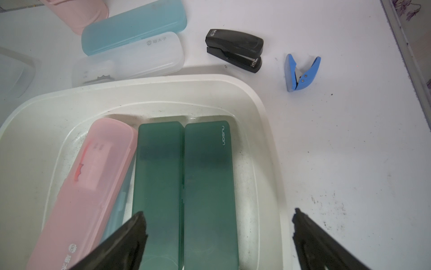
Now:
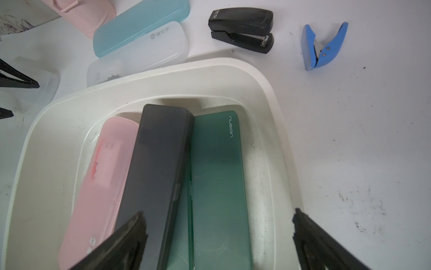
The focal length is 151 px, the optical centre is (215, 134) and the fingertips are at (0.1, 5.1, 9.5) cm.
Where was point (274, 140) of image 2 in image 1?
[264, 149]
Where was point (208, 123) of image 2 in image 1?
[201, 130]
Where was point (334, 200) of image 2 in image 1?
[307, 203]
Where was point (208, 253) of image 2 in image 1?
[198, 254]
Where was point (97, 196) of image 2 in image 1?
[81, 199]
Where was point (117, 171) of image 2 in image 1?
[106, 174]
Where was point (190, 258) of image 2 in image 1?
[180, 259]
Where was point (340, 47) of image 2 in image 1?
[315, 76]
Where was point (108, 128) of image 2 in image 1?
[97, 129]
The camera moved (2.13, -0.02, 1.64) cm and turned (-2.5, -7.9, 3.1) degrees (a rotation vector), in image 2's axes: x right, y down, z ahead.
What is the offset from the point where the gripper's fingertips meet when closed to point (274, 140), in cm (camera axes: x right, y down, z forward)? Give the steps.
In image 1: (264, 149)
Lens distortion: small, but non-square pixels can throw off triangulation
Depth by eye ~ 15.7 cm
Right of the camera = (x - centre x) * depth / focal length = (274 - 215) * 15.7 / 151 = 6.1 cm
Down from the camera = (y - centre y) * depth / focal length = (140 - 134) * 15.7 / 151 = 0.6 cm
Offset = (right, down, depth) - fingertips = (6.1, 0.6, 15.7) - (0.1, 5.1, 9.5) = (6.0, -4.5, 6.2) cm
Between the fingers? no
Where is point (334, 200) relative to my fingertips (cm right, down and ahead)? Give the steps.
In image 1: (307, 203)
Lens distortion: small
Without the rotation = (307, 203) rotated by (2.5, 7.9, -3.1) degrees = (340, 196)
Shift in x = 340 - 334 = 6 px, too small to triangulate
Depth by eye ~ 18.3 cm
Right of the camera ~ 14.3 cm
Down from the camera ~ 7.5 cm
Offset = (right, down, depth) - fingertips = (14.3, 7.5, 18.3) - (0.1, 5.1, 9.5) = (14.2, 2.4, 8.8) cm
Between the fingers? no
